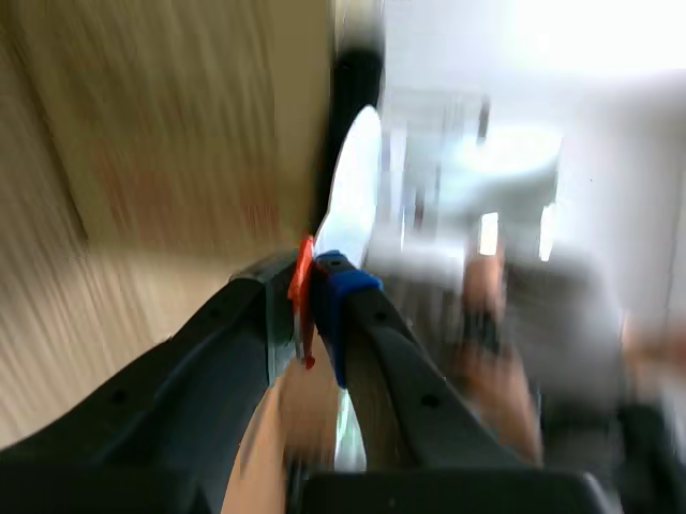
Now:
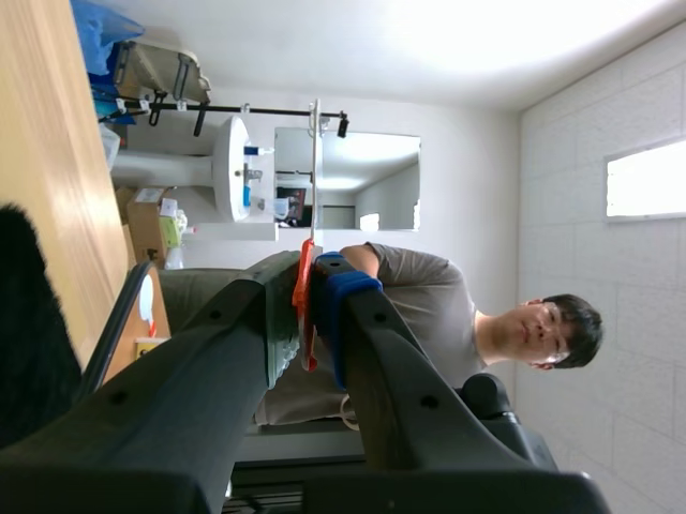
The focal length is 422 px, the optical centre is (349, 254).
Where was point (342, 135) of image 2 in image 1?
[483, 134]
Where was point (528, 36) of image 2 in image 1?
out of view
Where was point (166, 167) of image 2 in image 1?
hidden
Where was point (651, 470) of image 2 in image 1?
out of view
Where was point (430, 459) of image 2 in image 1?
on the gripper
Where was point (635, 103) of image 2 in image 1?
out of view
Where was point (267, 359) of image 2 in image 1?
on the gripper
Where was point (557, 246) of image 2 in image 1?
out of view
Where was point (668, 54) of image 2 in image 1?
out of view
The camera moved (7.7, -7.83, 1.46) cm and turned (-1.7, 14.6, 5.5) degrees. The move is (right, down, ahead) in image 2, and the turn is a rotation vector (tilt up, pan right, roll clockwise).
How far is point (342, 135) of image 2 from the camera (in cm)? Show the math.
In image 1: (483, 134)
Lens distortion: small
With the camera's turn undone = (483, 134) rotated by (1.7, -14.6, -5.5) degrees = (360, 119)
Disparity in x = 360 - 342 = 18 px
Pixels from centre = 360 - 349 = 11 px
Depth = (focal length * move right - pixels from centre * move ahead) / disparity = (422 * 7.7 - 11 * 1.46) / 18 = (3249.4 - 16.06) / 18 = 3233.34 / 18 = 179.6 cm
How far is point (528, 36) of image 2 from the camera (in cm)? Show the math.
In image 1: out of view, so can't triangulate
Estimated depth ~ 173.9 cm
